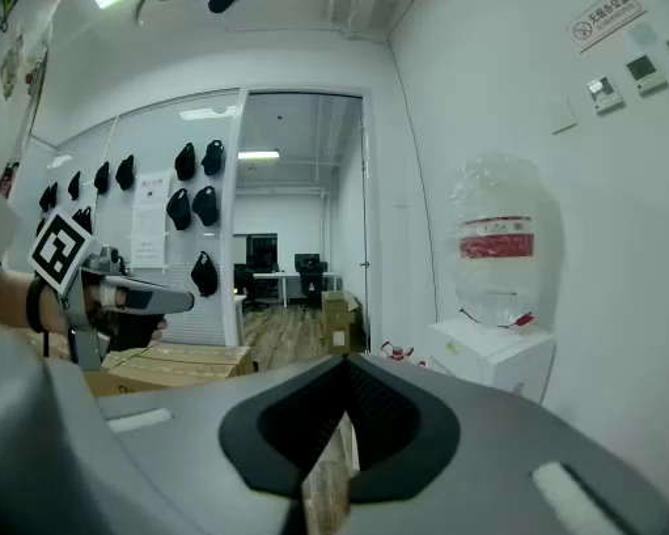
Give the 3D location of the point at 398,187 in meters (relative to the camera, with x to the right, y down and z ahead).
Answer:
(0.431, -0.543, 1.232)

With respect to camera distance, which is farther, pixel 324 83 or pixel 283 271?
pixel 283 271

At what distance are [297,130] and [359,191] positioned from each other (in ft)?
6.059

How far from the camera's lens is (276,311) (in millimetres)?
4087

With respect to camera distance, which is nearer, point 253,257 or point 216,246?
point 216,246

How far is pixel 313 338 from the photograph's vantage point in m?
2.674

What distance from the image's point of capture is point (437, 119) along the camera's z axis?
2.646ft

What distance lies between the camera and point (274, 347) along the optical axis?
235.7cm

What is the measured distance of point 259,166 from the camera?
406.8 centimetres

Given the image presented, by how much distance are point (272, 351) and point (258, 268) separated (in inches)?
105.11

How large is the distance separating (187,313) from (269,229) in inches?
148.23

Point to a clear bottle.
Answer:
(503,241)

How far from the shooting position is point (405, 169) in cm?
121.7

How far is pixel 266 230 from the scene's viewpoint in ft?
15.181

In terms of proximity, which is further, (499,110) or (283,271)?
(283,271)

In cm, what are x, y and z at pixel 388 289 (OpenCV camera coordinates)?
(34.7, 14.7, 124.7)

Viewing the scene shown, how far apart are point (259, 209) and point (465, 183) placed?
485.1cm

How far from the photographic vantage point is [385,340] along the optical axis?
125.1 cm
